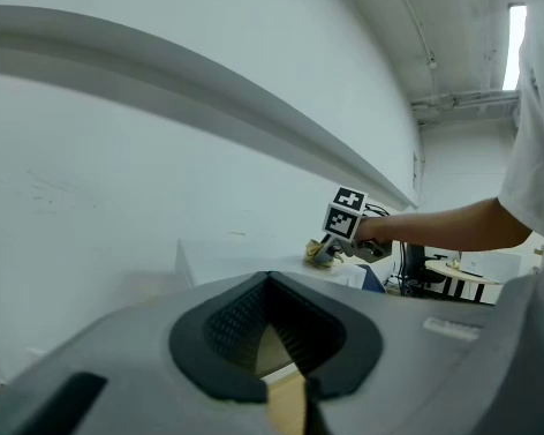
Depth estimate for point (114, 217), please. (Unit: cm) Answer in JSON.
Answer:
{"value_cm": 40.4}
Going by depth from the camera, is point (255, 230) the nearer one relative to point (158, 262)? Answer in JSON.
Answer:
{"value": false}
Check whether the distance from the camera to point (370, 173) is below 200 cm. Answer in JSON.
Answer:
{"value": true}
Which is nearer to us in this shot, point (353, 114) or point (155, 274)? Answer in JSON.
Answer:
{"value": "point (155, 274)"}
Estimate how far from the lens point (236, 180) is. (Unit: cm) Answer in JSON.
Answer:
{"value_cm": 65.1}
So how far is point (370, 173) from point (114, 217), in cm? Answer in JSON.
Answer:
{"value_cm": 148.2}
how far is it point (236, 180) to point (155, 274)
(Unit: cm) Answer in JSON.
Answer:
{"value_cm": 44.7}
